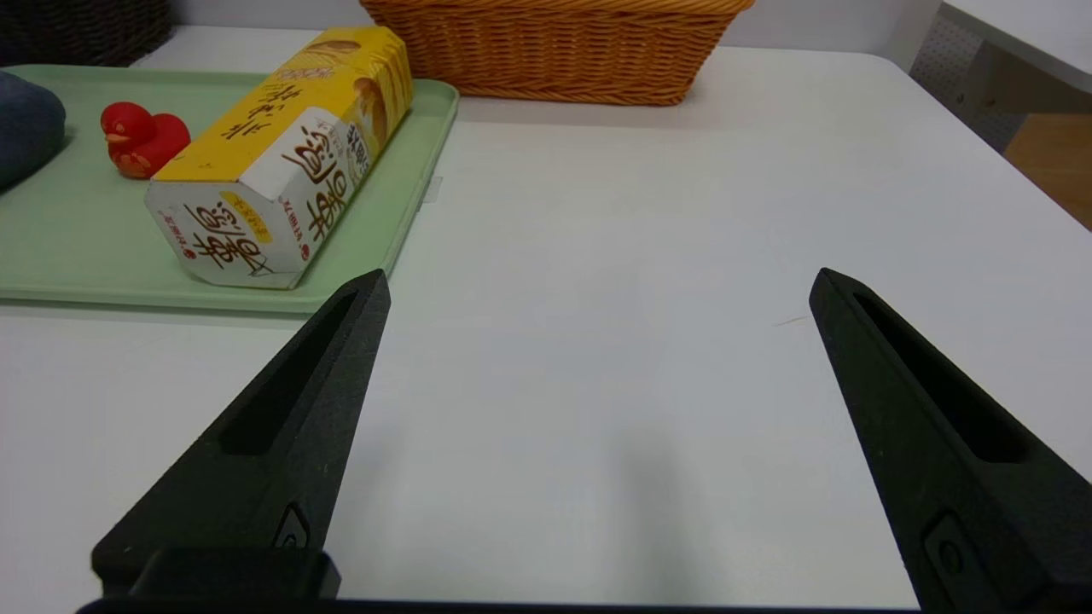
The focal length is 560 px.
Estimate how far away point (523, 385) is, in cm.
23.6
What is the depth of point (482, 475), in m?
0.204
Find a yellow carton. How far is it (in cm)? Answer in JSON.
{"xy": [248, 197], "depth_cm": 23.3}
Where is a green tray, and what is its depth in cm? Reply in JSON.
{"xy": [85, 250], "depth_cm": 29.2}
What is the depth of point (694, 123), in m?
0.429
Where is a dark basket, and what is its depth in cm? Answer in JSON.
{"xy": [100, 32], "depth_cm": 46.3}
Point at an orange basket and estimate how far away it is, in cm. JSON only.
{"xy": [616, 52], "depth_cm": 40.9}
